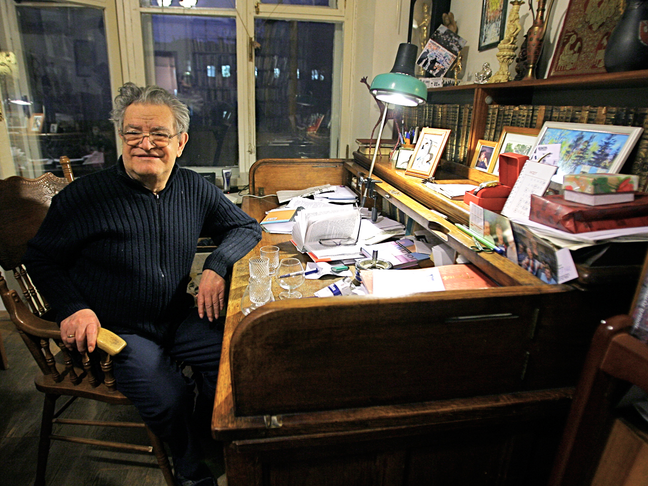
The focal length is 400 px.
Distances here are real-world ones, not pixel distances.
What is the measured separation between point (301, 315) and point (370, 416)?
29 centimetres

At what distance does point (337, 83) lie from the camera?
3.23 meters

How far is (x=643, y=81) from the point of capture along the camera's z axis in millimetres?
997

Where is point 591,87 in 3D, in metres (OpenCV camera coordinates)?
(0.81, -0.47, 1.22)

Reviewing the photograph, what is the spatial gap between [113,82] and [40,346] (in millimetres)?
2251

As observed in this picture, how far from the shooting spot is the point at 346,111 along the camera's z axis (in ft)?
10.6

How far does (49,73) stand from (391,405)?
3.14 metres

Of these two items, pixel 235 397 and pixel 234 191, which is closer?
pixel 235 397

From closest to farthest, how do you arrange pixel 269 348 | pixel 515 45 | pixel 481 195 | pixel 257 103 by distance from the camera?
pixel 269 348
pixel 481 195
pixel 515 45
pixel 257 103

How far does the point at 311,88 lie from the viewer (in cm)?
323

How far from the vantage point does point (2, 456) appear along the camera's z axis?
1.67 metres

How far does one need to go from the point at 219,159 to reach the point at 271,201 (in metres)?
1.04

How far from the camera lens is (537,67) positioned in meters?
1.48

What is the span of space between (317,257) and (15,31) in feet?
8.56

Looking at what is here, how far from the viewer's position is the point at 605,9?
1152 millimetres

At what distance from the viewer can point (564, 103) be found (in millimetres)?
1369

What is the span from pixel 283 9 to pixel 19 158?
2107 millimetres

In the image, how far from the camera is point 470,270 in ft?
3.61

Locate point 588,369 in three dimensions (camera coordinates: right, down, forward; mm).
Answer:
(484, 232, 739)

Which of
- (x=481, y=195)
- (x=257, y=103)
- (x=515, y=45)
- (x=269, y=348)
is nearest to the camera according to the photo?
(x=269, y=348)

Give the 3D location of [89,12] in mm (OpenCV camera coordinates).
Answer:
(-1637, -1606, 2747)

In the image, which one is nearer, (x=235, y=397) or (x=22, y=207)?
(x=235, y=397)
